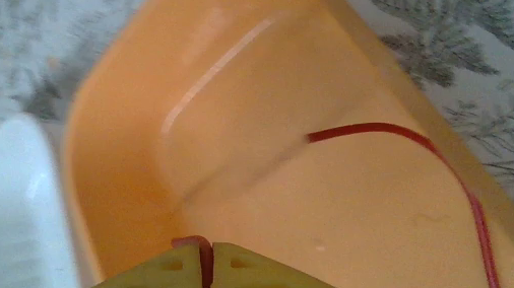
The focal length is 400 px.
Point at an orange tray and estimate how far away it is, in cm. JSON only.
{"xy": [244, 57], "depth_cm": 21.4}
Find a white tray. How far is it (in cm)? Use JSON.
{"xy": [16, 270], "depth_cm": 34.8}
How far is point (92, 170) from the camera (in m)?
0.218
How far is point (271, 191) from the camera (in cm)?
20.3
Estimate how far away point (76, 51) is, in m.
0.328
